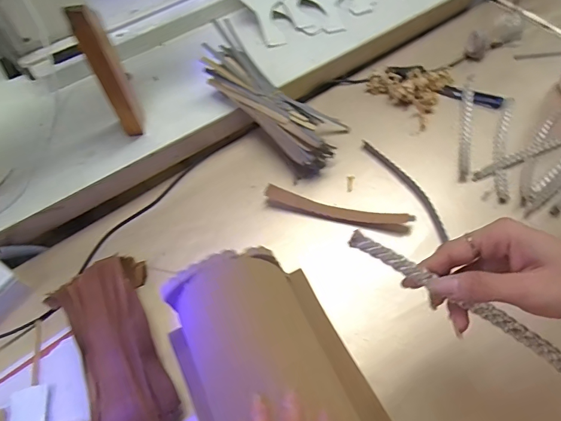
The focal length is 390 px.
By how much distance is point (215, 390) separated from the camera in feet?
1.112

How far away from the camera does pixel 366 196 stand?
51.7 cm

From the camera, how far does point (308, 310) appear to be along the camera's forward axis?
421mm

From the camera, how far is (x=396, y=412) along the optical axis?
0.381 m

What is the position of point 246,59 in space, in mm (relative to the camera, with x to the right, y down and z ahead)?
(-47, -206, 539)

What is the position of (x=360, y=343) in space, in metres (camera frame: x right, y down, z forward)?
(0.085, 0.141, 0.419)

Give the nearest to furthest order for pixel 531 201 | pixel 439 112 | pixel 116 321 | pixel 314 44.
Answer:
pixel 116 321 < pixel 531 201 < pixel 439 112 < pixel 314 44

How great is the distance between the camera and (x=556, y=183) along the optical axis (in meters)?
0.498

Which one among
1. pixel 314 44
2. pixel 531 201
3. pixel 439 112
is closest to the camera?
pixel 531 201

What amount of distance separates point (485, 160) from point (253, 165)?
12.26 inches

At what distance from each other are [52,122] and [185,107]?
19.5 centimetres

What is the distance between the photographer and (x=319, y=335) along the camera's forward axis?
403mm

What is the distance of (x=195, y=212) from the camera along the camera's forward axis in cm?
52.3

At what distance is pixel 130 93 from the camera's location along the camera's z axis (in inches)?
19.80

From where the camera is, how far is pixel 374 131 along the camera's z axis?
0.565 metres

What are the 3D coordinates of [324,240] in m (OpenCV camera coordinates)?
(0.054, 0.037, 0.487)

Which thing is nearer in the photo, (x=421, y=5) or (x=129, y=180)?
(x=129, y=180)

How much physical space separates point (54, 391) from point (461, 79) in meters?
0.670

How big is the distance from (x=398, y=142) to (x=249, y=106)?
0.213 metres

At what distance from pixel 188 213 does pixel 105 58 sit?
0.205 metres

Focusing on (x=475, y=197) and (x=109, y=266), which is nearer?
(x=109, y=266)

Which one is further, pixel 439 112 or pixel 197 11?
pixel 197 11

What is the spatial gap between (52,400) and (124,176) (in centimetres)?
27.7
